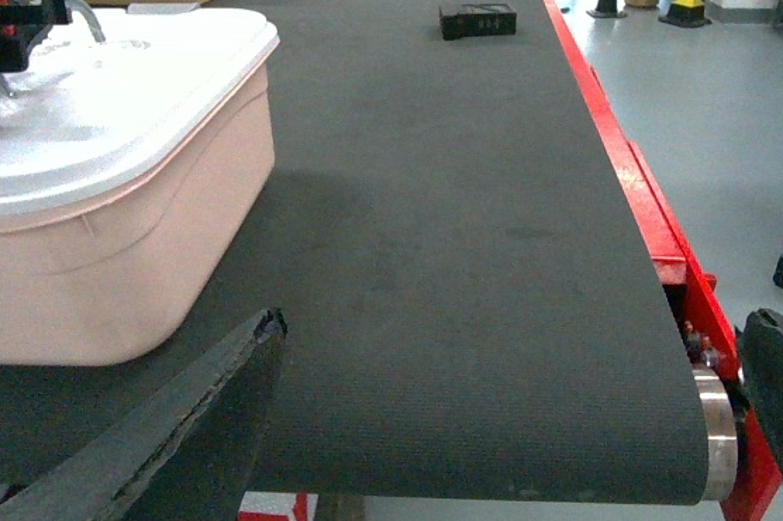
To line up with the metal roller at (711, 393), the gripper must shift right.
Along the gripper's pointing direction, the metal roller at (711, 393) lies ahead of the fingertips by 6.9 inches.
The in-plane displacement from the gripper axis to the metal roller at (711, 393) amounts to 6.0 inches to the right and 8.6 inches down.
